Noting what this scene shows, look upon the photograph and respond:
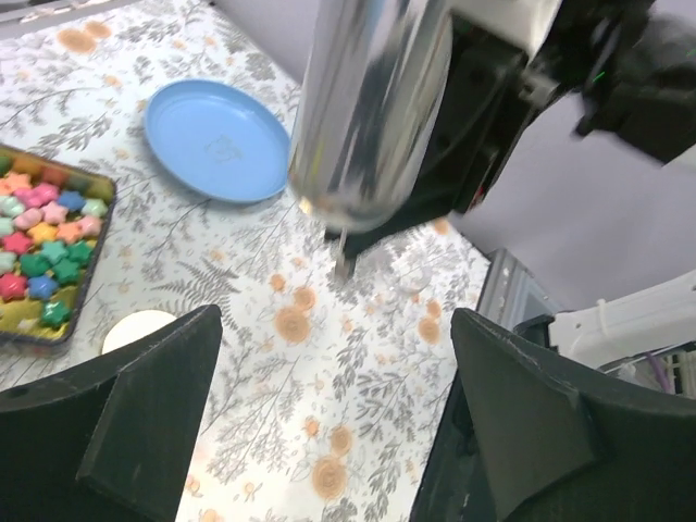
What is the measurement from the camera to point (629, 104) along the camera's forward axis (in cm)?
24.1

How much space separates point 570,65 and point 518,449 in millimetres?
240

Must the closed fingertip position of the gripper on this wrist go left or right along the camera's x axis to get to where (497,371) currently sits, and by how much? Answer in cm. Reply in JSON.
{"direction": "right", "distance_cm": 4.2}

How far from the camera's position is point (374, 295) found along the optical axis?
0.601 m

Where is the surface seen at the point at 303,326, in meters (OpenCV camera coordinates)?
(-0.043, 0.075, 0.518)

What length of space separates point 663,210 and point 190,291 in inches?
27.57

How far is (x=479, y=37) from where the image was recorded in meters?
0.198

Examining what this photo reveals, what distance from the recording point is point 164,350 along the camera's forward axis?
10.5 cm

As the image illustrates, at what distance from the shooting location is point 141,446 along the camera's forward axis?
0.305ft

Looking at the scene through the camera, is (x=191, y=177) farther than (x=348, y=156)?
Yes

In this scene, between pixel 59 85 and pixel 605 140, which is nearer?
pixel 59 85

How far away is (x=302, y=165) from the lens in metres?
0.182

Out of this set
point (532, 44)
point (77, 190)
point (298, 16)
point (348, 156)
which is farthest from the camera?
point (298, 16)

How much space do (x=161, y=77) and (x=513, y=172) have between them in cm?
56.4

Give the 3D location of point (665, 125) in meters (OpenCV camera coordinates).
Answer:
(0.188, -0.081, 0.244)

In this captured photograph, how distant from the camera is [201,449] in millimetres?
399

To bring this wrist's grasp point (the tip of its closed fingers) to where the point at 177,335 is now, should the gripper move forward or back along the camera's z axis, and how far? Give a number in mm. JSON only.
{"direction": "back", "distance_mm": 35}

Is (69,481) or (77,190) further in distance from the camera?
(77,190)

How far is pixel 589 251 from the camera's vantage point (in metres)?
0.751

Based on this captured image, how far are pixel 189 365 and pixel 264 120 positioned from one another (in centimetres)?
56.1

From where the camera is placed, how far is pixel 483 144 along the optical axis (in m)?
0.230

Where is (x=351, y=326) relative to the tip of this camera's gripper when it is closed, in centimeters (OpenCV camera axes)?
(1.7, 6.2, 40.6)

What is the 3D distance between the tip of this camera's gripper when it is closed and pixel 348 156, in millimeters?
65

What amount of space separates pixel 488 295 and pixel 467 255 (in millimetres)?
80

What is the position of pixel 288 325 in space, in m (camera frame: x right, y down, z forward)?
(-0.060, 0.072, 0.507)

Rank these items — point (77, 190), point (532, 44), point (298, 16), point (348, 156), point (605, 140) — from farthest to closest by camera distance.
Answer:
1. point (298, 16)
2. point (605, 140)
3. point (77, 190)
4. point (532, 44)
5. point (348, 156)

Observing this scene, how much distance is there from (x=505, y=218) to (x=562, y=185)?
0.114m
